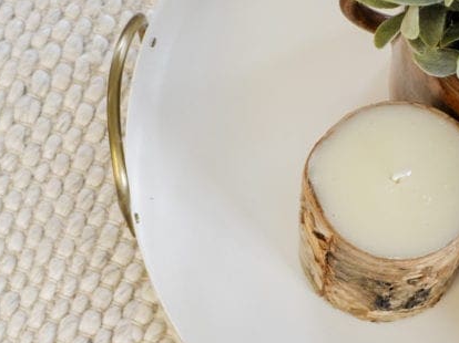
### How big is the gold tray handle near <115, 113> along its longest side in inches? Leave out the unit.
4.4

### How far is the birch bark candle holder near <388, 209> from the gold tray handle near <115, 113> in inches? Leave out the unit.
6.4

